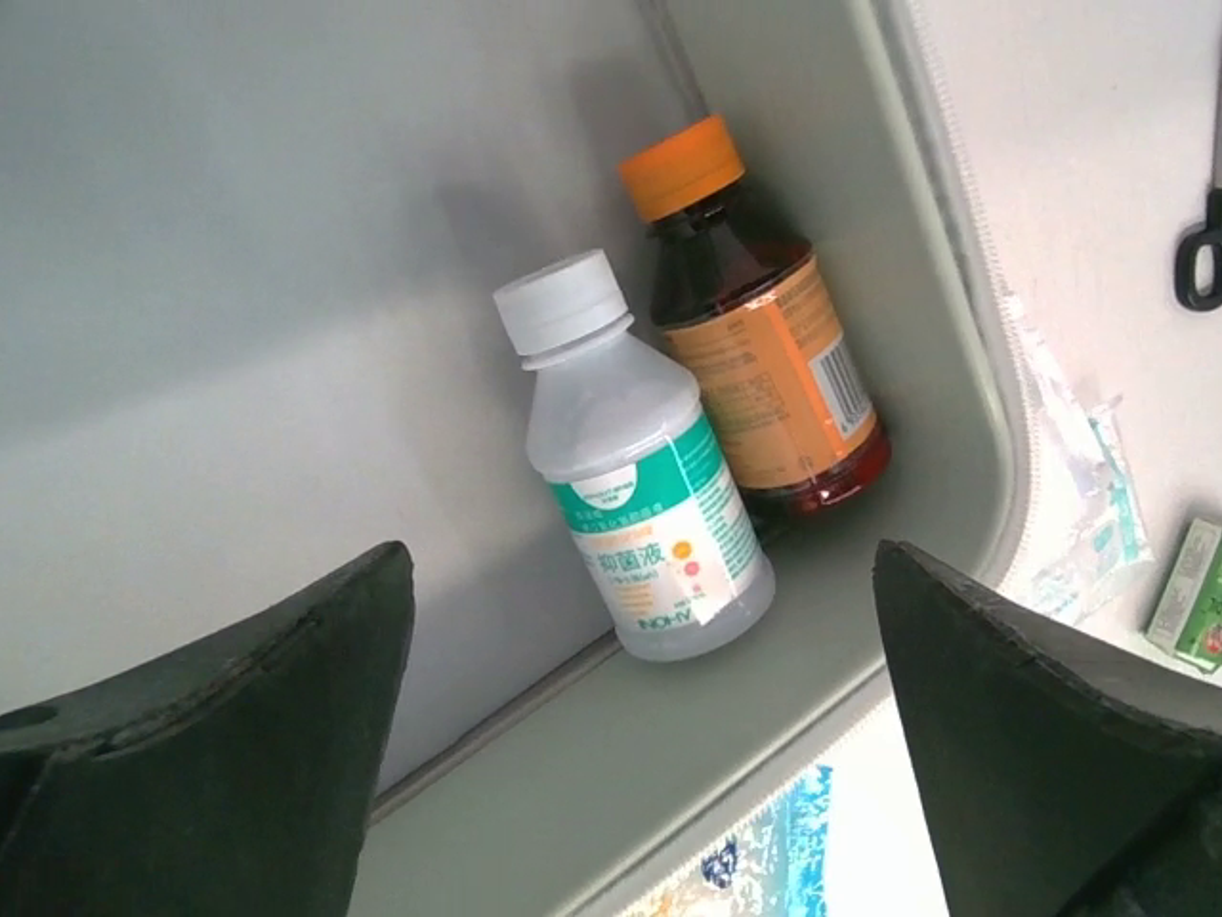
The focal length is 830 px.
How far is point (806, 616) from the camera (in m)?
0.214
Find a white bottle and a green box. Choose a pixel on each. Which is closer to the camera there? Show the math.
White bottle: pixel (623, 453), depth ≈ 18.9 cm
Green box: pixel (1198, 610), depth ≈ 34.5 cm
Depths: 18.9 < 34.5
Closer to the camera: white bottle
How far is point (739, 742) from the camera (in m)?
0.186
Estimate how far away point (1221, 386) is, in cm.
35.1
